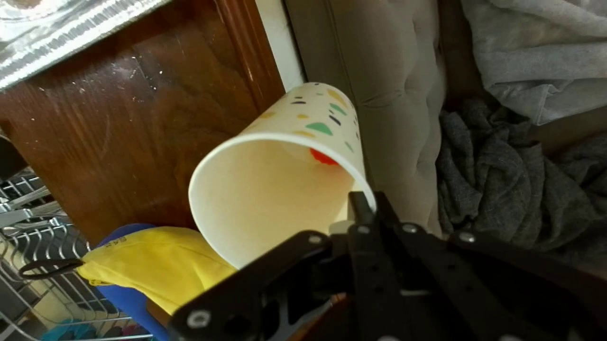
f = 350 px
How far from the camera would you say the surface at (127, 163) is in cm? about 31.3cm
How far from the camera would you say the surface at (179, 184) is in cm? about 31.1cm
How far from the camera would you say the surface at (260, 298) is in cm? about 9.3cm
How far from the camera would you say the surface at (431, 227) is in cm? about 78.1cm
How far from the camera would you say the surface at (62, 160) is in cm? about 33.0cm
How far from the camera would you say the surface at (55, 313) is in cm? about 68.6cm
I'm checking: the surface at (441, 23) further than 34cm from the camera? yep
